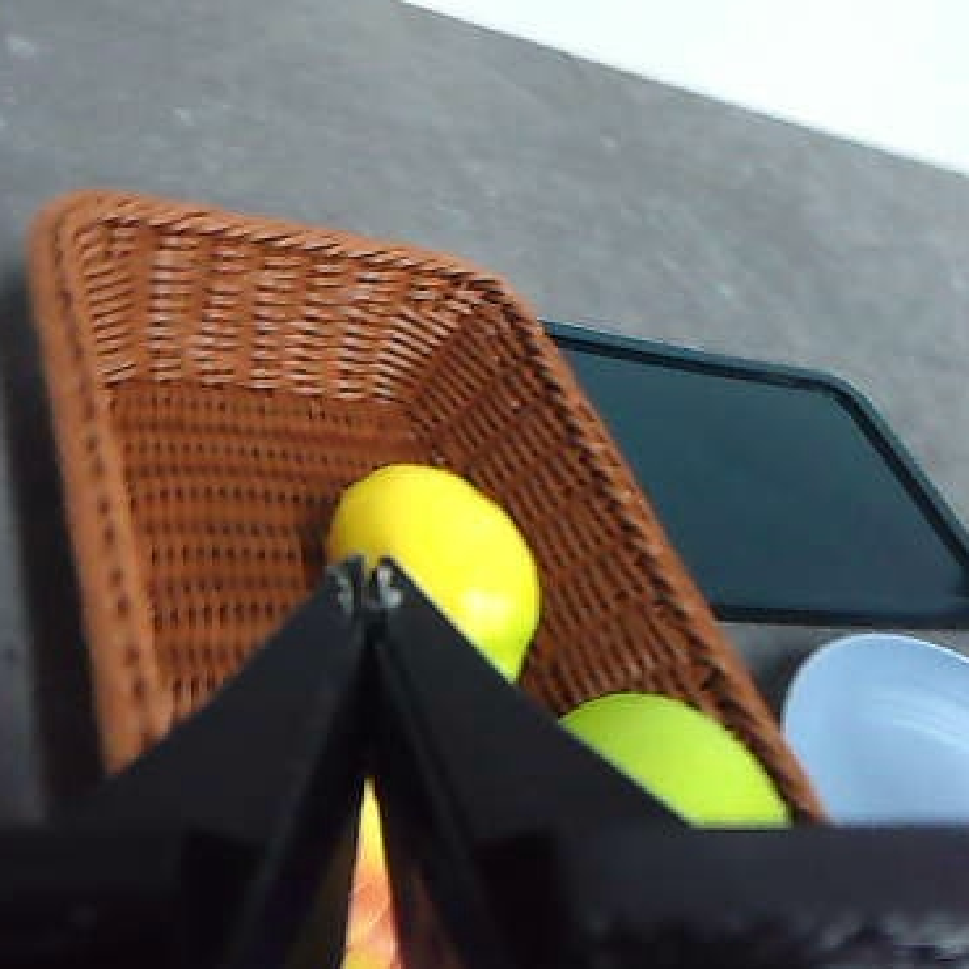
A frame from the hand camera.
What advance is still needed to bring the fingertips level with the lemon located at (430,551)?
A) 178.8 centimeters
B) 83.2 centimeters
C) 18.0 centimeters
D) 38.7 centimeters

C

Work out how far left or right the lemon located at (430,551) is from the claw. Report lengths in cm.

1.8 centimeters to the right

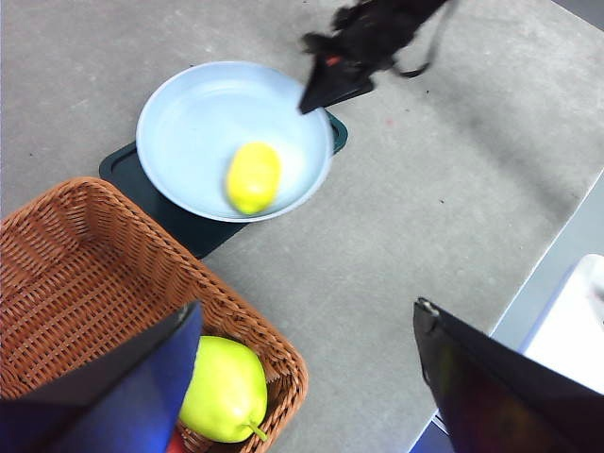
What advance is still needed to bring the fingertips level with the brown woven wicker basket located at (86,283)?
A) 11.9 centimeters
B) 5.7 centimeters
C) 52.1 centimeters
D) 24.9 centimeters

D

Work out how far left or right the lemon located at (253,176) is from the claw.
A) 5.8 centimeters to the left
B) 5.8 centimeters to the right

A

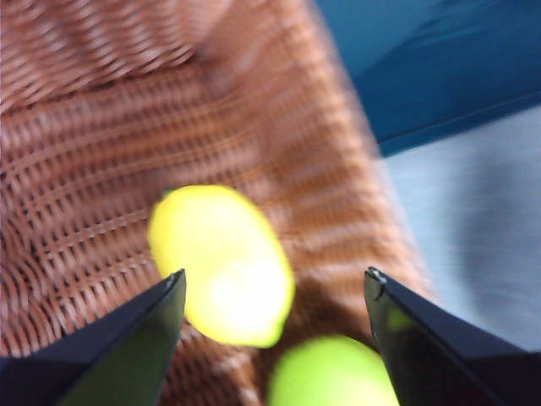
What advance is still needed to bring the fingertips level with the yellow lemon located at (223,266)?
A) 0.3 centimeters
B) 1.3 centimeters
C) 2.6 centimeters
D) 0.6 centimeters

C

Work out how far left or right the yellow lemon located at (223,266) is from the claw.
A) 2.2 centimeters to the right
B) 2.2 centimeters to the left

B

